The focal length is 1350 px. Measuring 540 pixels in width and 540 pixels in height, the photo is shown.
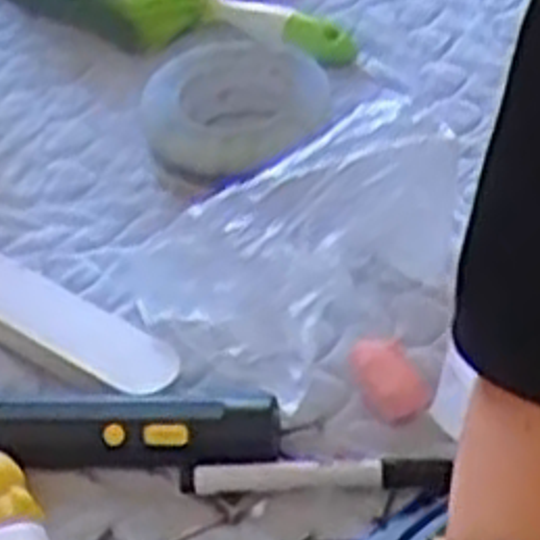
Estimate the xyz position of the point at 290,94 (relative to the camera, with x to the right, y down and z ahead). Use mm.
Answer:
(14, -114, 876)

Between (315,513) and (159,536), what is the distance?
7.6cm

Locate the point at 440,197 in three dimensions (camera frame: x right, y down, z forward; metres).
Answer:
(0.097, -0.041, 0.762)

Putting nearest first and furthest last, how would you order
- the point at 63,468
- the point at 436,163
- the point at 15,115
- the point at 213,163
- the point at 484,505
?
the point at 484,505
the point at 63,468
the point at 436,163
the point at 213,163
the point at 15,115

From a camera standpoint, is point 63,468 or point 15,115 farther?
point 15,115

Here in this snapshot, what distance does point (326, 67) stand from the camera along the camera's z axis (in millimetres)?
908

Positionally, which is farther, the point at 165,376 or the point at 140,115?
the point at 140,115

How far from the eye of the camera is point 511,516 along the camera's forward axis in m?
0.357

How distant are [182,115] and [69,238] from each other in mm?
106

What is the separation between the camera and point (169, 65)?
897 millimetres

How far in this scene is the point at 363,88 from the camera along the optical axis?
902 mm

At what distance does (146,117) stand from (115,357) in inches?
9.01

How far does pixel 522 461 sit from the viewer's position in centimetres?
36.1

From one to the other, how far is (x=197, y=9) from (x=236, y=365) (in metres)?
0.364

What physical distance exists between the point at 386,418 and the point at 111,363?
14.7 cm

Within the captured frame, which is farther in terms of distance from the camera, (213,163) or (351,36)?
(351,36)

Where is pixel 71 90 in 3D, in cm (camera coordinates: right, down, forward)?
(-13.6, -12.3, 93.7)

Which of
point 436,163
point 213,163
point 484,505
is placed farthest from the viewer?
point 213,163

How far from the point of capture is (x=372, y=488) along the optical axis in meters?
0.661

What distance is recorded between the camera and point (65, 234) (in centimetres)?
83.2

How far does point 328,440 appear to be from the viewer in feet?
2.281

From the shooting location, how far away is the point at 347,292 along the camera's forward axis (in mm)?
745

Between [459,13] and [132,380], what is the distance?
0.416m
